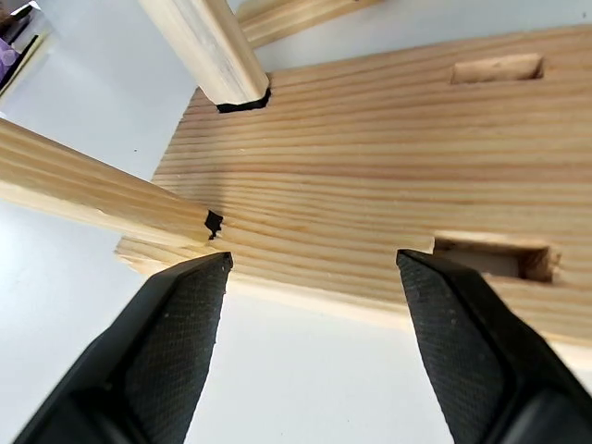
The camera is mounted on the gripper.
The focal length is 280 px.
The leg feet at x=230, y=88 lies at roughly 167 mm from the camera.
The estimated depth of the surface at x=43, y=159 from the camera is 84 mm.
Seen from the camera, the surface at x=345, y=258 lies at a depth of 112 mm.
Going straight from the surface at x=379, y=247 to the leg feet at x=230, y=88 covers 132 mm.
